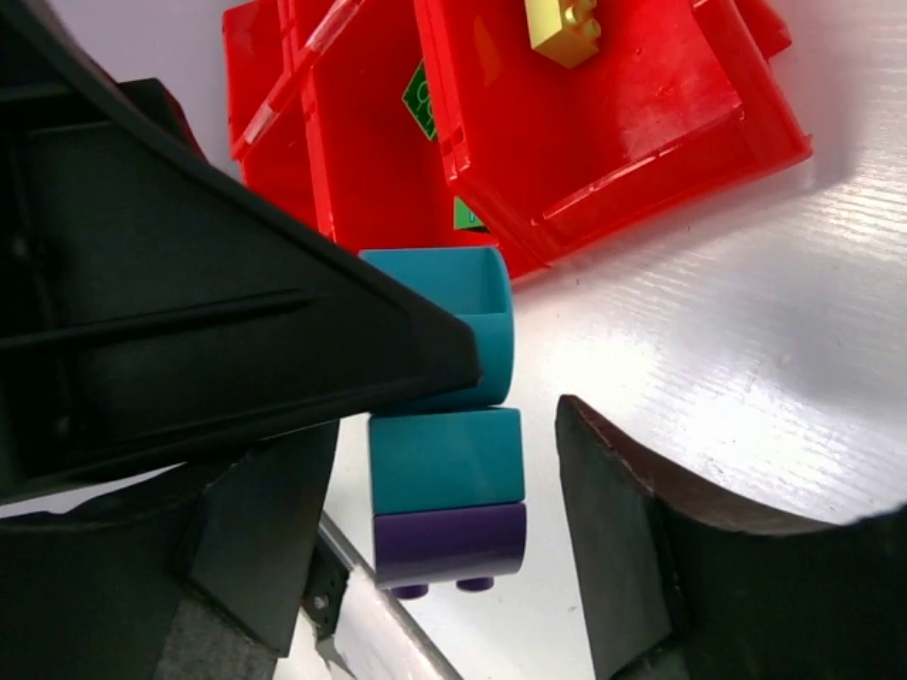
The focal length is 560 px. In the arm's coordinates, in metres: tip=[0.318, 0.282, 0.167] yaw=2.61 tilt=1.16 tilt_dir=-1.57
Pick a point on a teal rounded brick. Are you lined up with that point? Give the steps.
Teal rounded brick: pixel (435, 461)
Where the gripper would land if it went straight down: (708, 387)
Offset right in the picture ≈ 0.030 m, after correcting for the viewing angle (in raw pixels, the point is left of the landing spot)
Offset up in the picture ≈ -0.008 m
Picture right, in the arm's axes = (cos(yaw), sin(yaw)) = (cos(2.61), sin(2.61)) = (-0.862, 0.507)
Picture up, in the arm's axes = (-sin(yaw), cos(yaw)) = (-0.507, -0.862)
Move = offset right × picture right + offset up × picture up = 0.030 × (-0.862, 0.507) + (-0.008) × (-0.507, -0.862) = (-0.022, 0.022) m
New position = tip + move = (0.318, 0.282) + (-0.022, 0.022) = (0.296, 0.304) m
Distance to move = √((-0.022)² + 0.022²) = 0.031 m
Lined up (within 0.02 m)? 0.031 ≥ 0.02, so no
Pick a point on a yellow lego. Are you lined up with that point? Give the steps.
Yellow lego: pixel (564, 31)
Where the gripper would land if it went straight down: (708, 387)
Offset right in the picture ≈ -0.046 m
Offset up in the picture ≈ 0.165 m
Picture right, in the arm's axes = (cos(yaw), sin(yaw)) = (cos(2.61), sin(2.61)) = (-0.862, 0.507)
Picture up, in the arm's axes = (-sin(yaw), cos(yaw)) = (-0.507, -0.862)
Move = offset right × picture right + offset up × picture up = -0.046 × (-0.862, 0.507) + 0.165 × (-0.507, -0.862) = (-0.044, -0.166) m
New position = tip + move = (0.318, 0.282) + (-0.044, -0.166) = (0.274, 0.116) m
Distance to move = √((-0.044)² + (-0.166)²) = 0.172 m
Lined up (within 0.02 m)? 0.172 ≥ 0.02, so no
